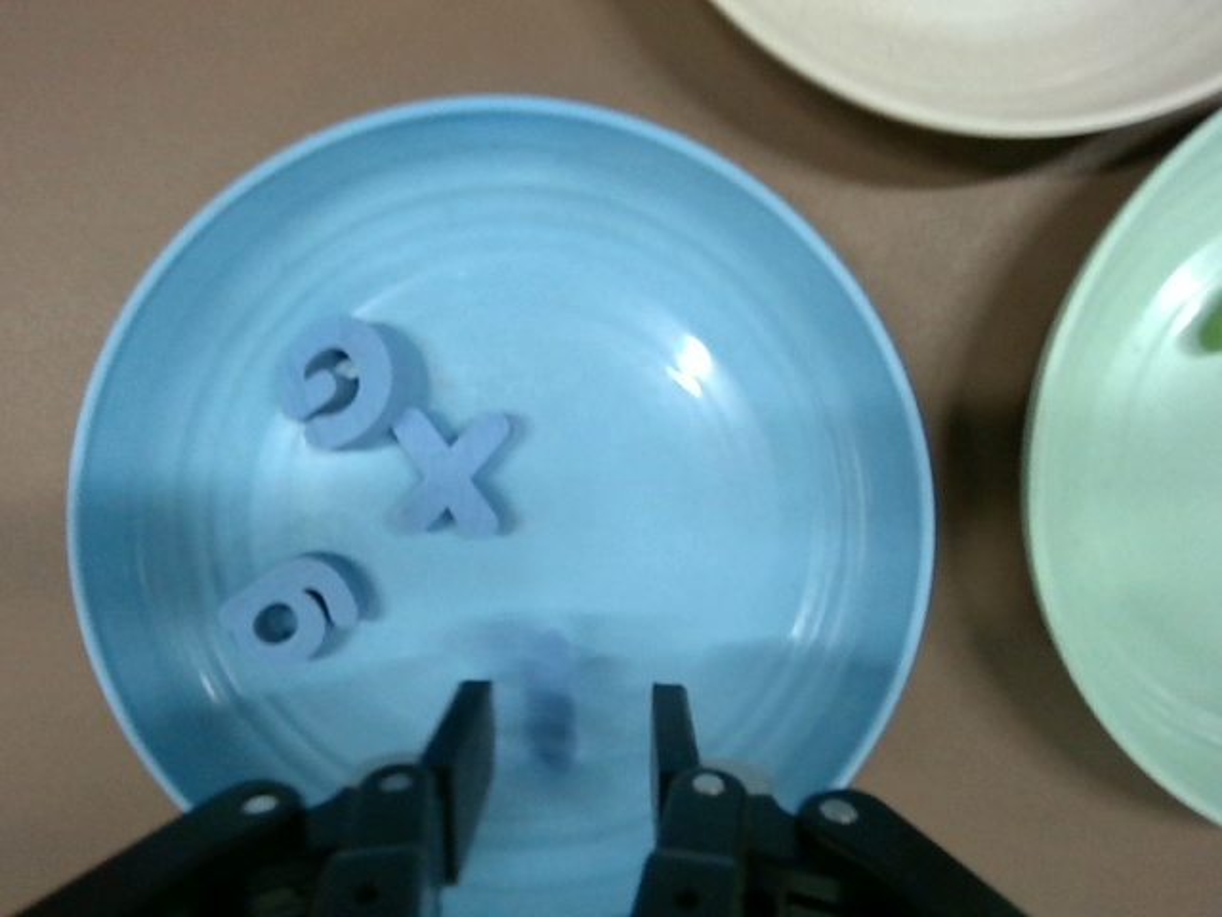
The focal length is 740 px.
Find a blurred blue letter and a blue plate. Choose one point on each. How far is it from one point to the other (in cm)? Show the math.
Blurred blue letter: at (554, 698), depth ≈ 19.5 cm
Blue plate: at (724, 287), depth ≈ 18.1 cm
Gap across the image ≈ 11.3 cm
Depth gap = 19.5 − 18.1 = 1.4 cm
Total distance = √(gap across the image² + depth gap²) = √(11.3² + 1.4²) = 11.4 cm
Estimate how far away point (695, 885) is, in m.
0.087
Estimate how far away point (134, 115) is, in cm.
18.2
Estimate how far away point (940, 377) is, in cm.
19.0
